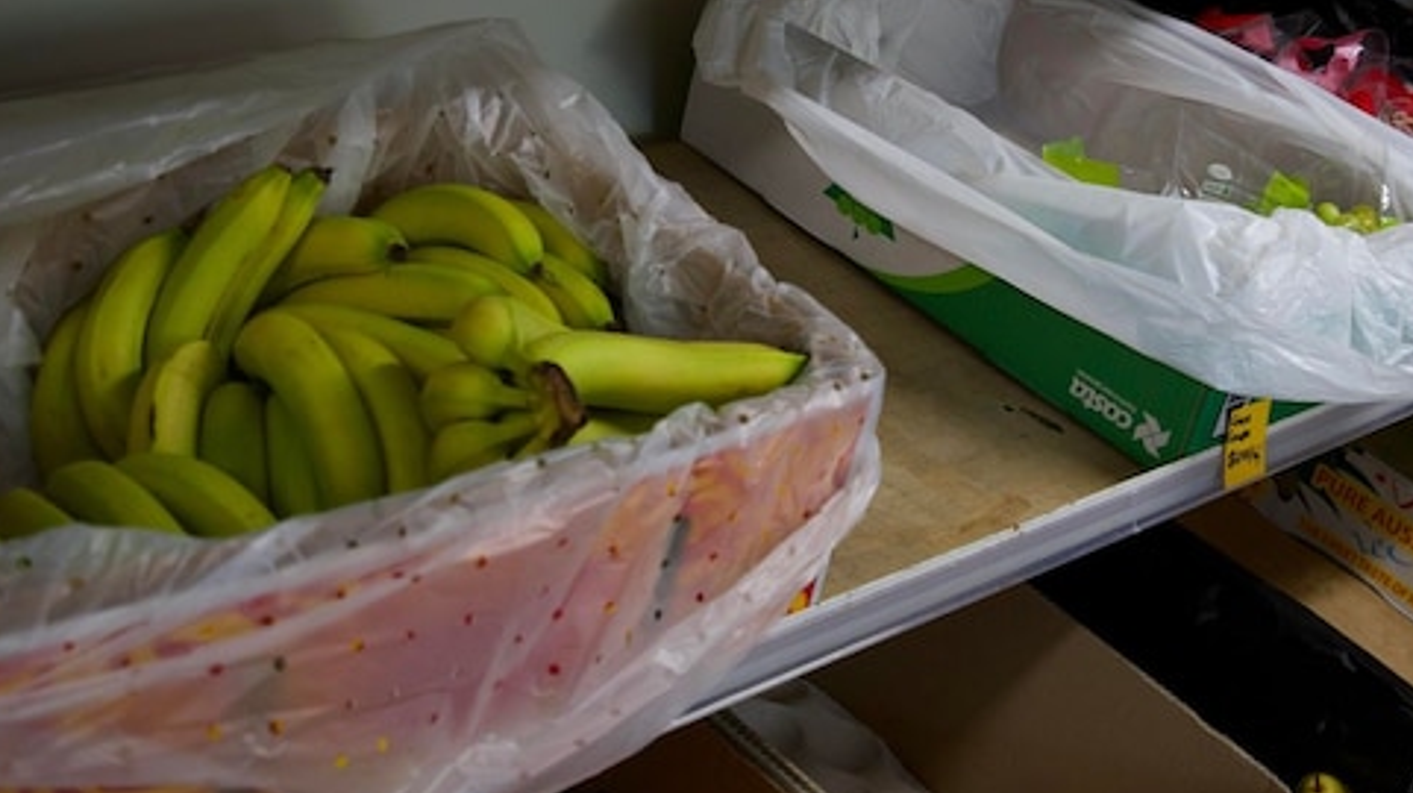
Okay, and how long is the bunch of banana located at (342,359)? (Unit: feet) It's 1.2ft long.
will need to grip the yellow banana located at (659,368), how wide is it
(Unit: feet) Looks like 0.1ft.
